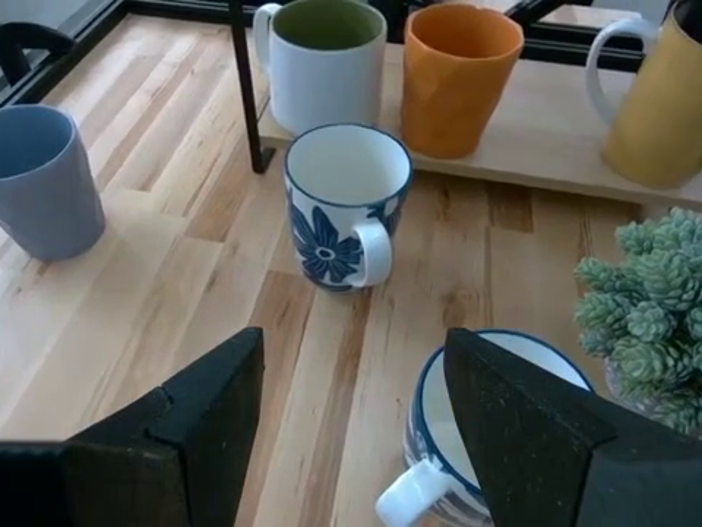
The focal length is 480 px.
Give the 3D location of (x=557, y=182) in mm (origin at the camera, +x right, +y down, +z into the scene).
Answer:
(178, -70, 421)

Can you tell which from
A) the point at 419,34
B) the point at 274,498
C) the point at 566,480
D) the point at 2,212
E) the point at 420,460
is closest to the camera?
the point at 566,480

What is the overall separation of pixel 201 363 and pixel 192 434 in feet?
0.080

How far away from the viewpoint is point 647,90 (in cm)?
37.5

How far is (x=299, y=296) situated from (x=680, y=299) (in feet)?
0.806

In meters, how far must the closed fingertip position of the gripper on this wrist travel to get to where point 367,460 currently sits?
0.221

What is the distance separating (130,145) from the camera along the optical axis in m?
0.480

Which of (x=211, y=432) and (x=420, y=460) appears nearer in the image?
(x=211, y=432)

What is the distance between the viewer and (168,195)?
438 mm

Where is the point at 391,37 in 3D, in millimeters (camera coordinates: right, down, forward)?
(50, -289, 612)

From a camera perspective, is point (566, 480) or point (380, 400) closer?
point (566, 480)

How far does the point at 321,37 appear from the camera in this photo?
16.52 inches

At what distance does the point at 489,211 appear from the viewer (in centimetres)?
45.3

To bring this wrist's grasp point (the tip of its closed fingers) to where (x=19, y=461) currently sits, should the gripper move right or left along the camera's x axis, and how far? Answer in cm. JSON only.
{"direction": "left", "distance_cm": 2.7}

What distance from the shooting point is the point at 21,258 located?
0.381 metres

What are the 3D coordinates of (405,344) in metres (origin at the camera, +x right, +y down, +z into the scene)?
(0.040, 0.061, 0.358)

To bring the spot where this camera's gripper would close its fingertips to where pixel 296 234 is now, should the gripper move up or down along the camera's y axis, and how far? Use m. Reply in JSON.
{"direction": "up", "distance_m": 0.041}

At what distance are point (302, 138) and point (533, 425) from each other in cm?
28.6

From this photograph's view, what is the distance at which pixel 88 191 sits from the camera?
365 mm

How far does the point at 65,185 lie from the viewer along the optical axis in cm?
33.4

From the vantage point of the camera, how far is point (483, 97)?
14.85 inches

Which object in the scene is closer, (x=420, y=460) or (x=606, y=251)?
(x=420, y=460)

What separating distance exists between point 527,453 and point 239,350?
2.07 inches

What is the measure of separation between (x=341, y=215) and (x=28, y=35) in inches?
19.85

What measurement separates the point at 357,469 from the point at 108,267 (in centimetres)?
25.7

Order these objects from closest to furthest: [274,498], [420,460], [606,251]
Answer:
1. [420,460]
2. [274,498]
3. [606,251]

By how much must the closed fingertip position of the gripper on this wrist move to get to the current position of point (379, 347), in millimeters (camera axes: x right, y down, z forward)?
(18, 43, 246)
